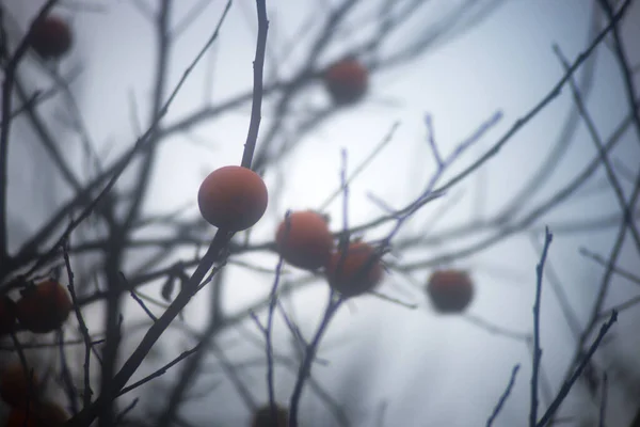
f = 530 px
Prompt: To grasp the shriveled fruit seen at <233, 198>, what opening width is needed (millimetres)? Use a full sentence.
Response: In reality, the shriveled fruit seen at <233, 198> is 60 mm wide.

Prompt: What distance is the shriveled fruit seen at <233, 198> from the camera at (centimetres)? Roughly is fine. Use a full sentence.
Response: From where the picture was taken, the shriveled fruit seen at <233, 198> is about 45 cm away.

